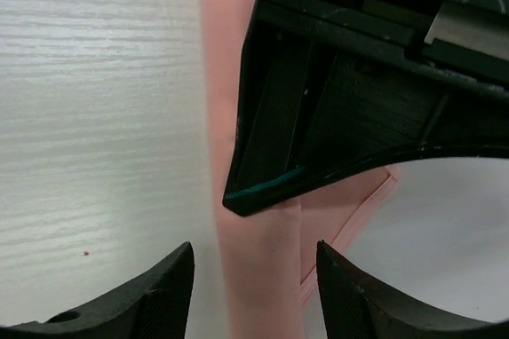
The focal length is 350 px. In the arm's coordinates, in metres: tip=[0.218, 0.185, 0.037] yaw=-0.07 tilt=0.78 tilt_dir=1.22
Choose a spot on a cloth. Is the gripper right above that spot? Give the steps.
Cloth: at (268, 248)
Spot straight below the gripper: (244, 241)
Error right in the picture ≈ 0.011 m
Error up in the picture ≈ -0.004 m
Picture right, in the arm's axes = (cos(yaw), sin(yaw)) = (cos(-0.07), sin(-0.07)) = (0.998, -0.070)
Picture up, in the arm's axes = (-sin(yaw), cos(yaw)) = (0.070, 0.998)
Move = error right × picture right + error up × picture up = 0.011 × (0.998, -0.070) + (-0.004) × (0.070, 0.998) = (0.011, -0.005) m
Goal = tip + move = (0.218, 0.185) + (0.011, -0.005) = (0.229, 0.180) m
Distance to move = √(0.011² + (-0.005)²) = 0.012 m
Lined up (within 0.02 m)? 0.012 < 0.02, so yes
